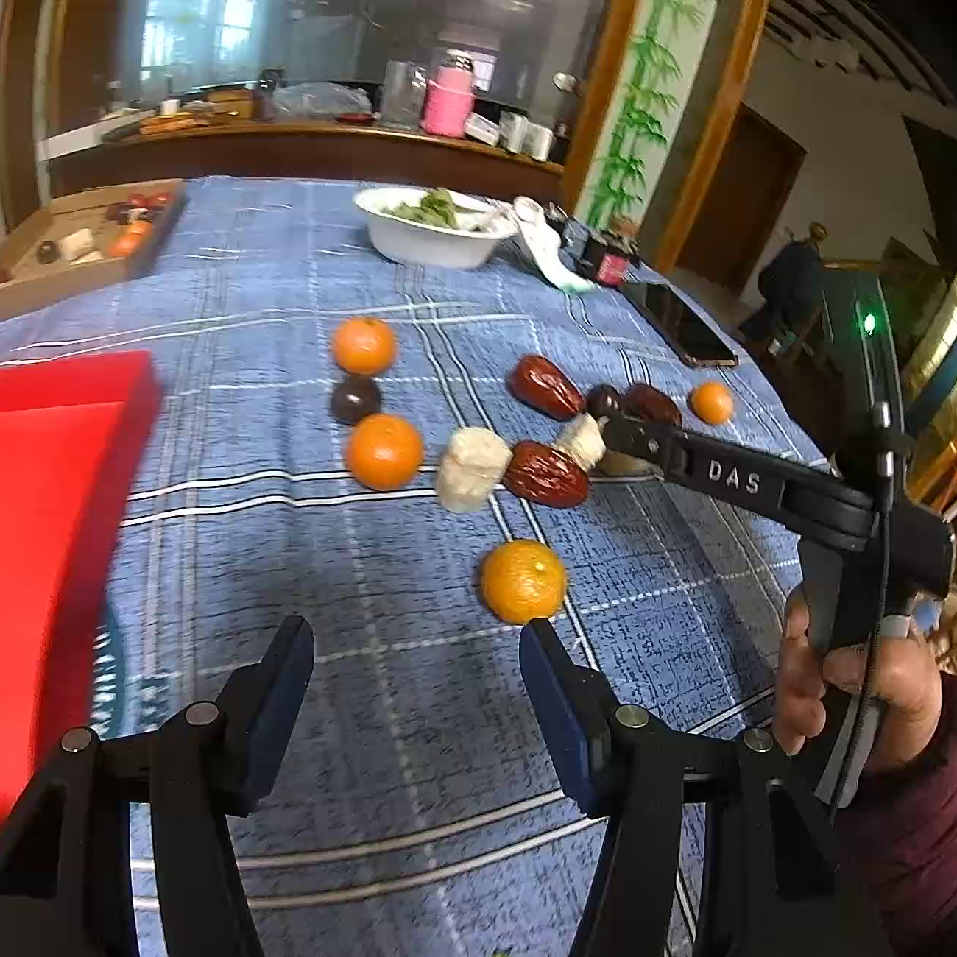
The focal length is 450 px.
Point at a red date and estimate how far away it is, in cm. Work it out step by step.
Location: (546, 475)
Edge pixels: (539, 504), (557, 449)
Apparent size = √((557 - 539)² + (504 - 449)²) = 58 px
Physical size ≈ 2.7 cm
Depth = focal length · physical size / apparent size = 450 · 2.7 / 58 = 20.9 cm
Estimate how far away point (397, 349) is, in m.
0.277
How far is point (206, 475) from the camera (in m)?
0.192
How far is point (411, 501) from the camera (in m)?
0.204
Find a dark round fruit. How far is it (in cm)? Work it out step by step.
Location: (355, 400)
Edge pixels: (329, 397), (381, 404)
Apparent size = √((381 - 329)² + (404 - 397)²) = 52 px
Physical size ≈ 2.6 cm
Depth = focal length · physical size / apparent size = 450 · 2.6 / 52 = 22.5 cm
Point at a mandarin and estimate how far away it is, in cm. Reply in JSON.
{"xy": [524, 580], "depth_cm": 16.0}
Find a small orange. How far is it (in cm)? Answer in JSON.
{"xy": [712, 403], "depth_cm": 28.9}
